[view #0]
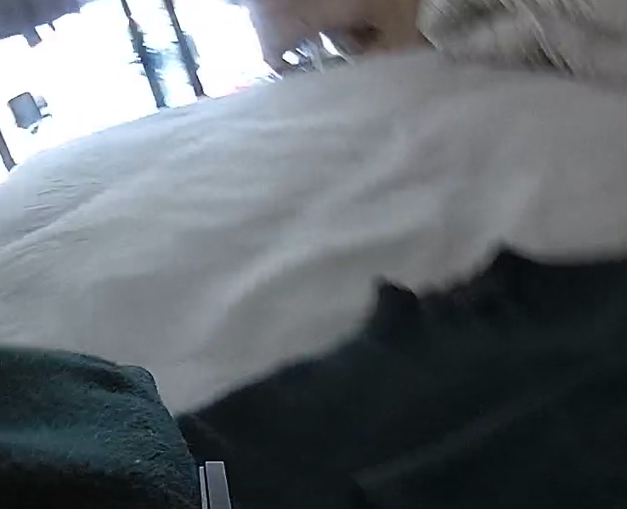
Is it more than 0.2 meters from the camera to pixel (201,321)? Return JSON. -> {"value": true}
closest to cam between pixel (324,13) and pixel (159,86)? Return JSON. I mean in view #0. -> {"value": "pixel (324,13)"}
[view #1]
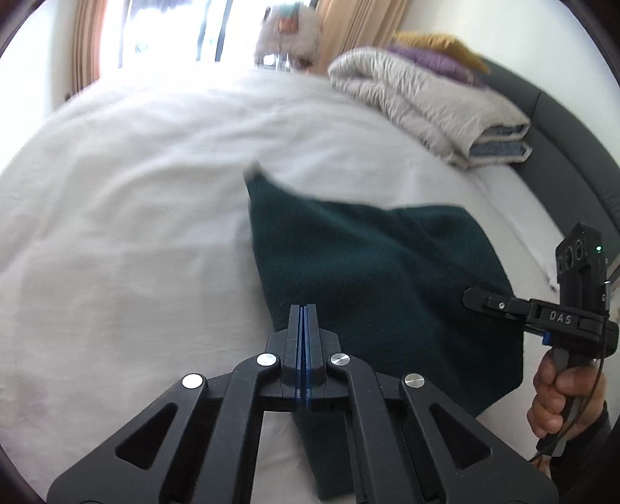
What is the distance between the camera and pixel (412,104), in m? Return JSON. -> {"value_m": 0.79}
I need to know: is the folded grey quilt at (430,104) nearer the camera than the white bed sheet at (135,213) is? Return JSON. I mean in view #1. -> {"value": false}
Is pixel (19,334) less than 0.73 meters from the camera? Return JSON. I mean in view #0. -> {"value": true}
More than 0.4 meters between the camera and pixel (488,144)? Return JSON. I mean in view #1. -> {"value": true}
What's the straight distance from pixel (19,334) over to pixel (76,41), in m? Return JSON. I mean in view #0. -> {"value_m": 2.50}
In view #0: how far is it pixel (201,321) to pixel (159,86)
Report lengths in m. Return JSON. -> {"value_m": 2.47}
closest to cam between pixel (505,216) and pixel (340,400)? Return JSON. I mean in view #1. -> {"value": "pixel (340,400)"}
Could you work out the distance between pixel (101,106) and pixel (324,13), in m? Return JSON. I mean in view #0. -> {"value_m": 1.27}
